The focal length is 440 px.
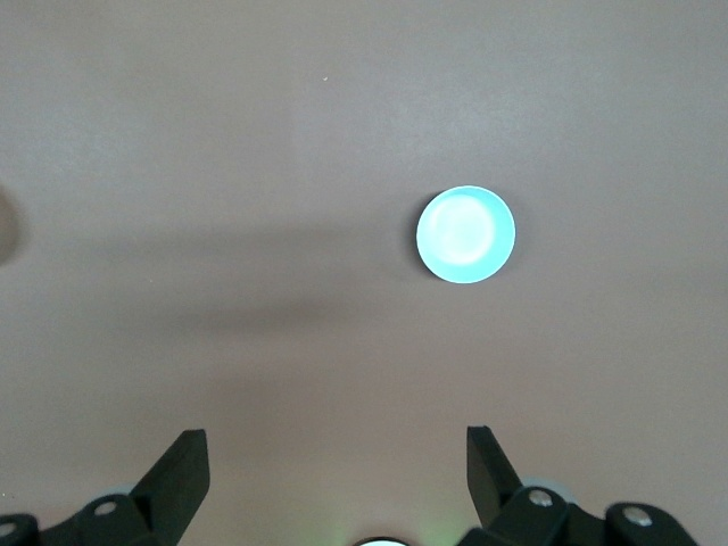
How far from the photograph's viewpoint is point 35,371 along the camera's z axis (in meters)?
0.641

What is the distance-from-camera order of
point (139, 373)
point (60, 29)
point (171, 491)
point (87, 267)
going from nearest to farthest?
point (171, 491) → point (60, 29) → point (87, 267) → point (139, 373)

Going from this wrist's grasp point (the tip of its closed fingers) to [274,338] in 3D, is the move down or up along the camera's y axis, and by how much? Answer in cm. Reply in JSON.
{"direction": "down", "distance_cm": 3.0}

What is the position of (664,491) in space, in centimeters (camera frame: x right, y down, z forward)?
(45.5, 33.2, 66.6)

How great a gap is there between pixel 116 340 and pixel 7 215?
0.217 m

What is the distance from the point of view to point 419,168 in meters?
0.560

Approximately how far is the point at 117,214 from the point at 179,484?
0.552 meters

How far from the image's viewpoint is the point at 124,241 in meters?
0.591

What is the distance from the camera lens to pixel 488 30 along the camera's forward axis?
20.44 inches

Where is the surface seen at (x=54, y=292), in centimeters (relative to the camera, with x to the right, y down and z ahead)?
(-43.8, 2.5, 61.0)

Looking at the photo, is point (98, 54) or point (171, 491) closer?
point (171, 491)

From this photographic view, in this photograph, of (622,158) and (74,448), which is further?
(74,448)

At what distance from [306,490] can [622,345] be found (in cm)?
51.5

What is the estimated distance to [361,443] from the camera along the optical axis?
2.156 ft

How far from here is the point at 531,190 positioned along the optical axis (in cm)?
56.4

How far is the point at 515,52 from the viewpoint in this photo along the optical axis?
1.720 feet

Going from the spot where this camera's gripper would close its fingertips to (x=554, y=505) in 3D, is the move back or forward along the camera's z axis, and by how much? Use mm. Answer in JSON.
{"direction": "back", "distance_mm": 64}

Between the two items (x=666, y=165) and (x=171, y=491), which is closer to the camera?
(x=171, y=491)

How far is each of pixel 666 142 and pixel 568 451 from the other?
448 mm

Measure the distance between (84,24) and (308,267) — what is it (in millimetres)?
399

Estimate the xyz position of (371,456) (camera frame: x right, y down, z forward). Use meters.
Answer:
(0.007, 0.275, 0.663)

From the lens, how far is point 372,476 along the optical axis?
2.202ft

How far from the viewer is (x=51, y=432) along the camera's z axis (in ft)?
2.182

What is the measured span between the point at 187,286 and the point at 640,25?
656 millimetres

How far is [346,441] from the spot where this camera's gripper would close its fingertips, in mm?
529

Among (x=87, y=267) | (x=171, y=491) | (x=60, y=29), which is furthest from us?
(x=87, y=267)

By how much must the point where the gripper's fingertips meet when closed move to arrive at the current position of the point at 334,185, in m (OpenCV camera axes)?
(-0.030, -0.174, 0.403)
